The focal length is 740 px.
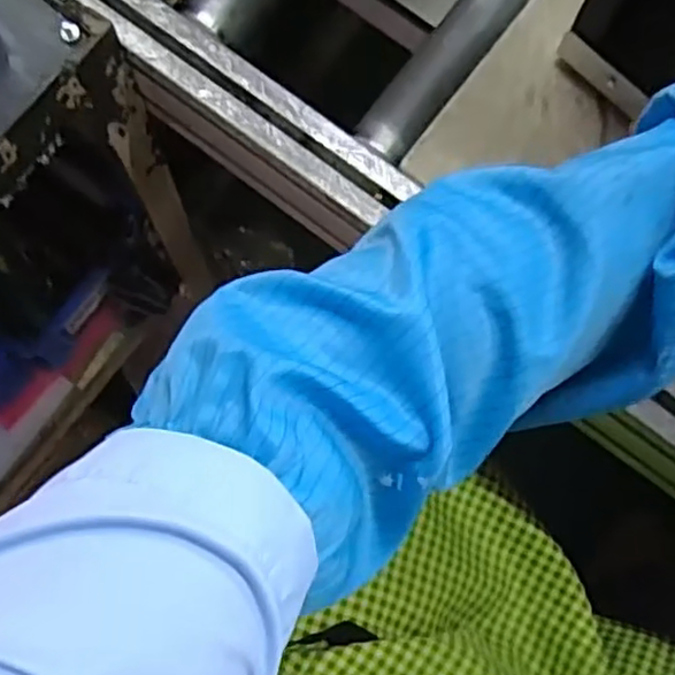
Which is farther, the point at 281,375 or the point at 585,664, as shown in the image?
the point at 585,664

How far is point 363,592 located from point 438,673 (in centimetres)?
7.4

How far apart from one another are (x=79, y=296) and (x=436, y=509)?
1.513 feet

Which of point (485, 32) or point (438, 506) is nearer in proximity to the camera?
point (485, 32)

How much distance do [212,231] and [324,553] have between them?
959 mm

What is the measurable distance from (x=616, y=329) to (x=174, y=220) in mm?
507

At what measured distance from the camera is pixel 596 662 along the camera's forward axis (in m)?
0.546

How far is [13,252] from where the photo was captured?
31.58 inches

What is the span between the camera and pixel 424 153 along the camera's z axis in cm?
47.5

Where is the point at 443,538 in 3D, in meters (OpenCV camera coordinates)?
(0.082, 0.161, 0.575)

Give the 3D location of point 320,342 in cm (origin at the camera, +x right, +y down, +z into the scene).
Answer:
(-0.6, 0.3, 25.0)

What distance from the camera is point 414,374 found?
0.245 metres

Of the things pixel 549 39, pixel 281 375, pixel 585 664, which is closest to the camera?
pixel 281 375

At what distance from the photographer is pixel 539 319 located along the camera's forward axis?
10.25 inches

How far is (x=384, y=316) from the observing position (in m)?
0.244

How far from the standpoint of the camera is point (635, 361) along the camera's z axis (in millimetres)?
292

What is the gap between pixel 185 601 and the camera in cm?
18.2

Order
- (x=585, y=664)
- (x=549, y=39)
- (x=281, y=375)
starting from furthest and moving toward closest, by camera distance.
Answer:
1. (x=585, y=664)
2. (x=549, y=39)
3. (x=281, y=375)

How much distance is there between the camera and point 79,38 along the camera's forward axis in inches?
18.86

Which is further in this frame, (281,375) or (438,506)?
(438,506)

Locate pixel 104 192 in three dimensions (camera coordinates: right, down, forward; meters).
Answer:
(-0.250, -0.150, 0.798)

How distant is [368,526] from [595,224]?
5.15 inches

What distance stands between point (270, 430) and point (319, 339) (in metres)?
0.043
